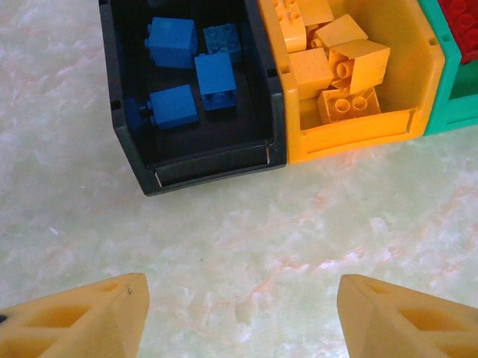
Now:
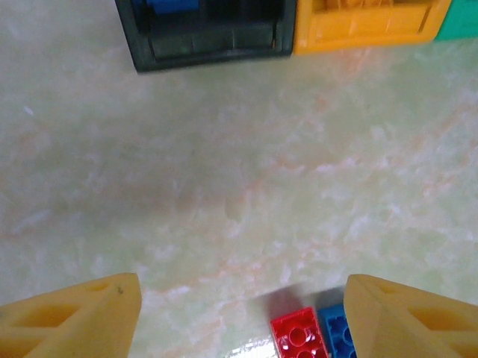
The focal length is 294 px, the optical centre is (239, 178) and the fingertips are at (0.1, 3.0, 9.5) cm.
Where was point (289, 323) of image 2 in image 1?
out of view
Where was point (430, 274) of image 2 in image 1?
out of view
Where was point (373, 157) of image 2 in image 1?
[375, 250]
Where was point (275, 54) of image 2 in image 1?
[271, 166]
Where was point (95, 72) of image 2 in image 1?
[110, 190]
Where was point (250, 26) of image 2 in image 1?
[246, 147]
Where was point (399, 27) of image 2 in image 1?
[386, 131]
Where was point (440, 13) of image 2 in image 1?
[423, 116]
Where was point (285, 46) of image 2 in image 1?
[280, 159]
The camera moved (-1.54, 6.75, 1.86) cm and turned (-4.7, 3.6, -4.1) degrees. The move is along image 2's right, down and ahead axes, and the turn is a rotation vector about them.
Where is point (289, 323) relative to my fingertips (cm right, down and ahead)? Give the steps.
Match in image 1: out of view, so can't triangulate
Estimated depth ≈ 20.5 cm
Right of the camera = (x - centre x) · depth / focal length = (289 - 239) · 20.5 / 294 = 3.5 cm
Down from the camera = (y - centre y) · depth / focal length = (323 - 178) · 20.5 / 294 = 10.1 cm
Offset = (right, down, depth) - fingertips = (3.5, 10.1, 20.5) - (0.1, 3.0, 9.5) = (3.4, 7.1, 11.0) cm
Is that point where the fingertips would close? no
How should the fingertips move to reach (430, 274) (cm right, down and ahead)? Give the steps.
Match in image 1: out of view, so can't triangulate
Estimated depth ≈ 23.9 cm
Right of the camera ≈ 15.8 cm
Down from the camera ≈ 7.9 cm
Offset = (right, down, depth) - fingertips = (15.8, 7.9, 23.9) - (0.1, 3.0, 9.5) = (15.7, 4.9, 14.4) cm
Is that point where the fingertips would close? no
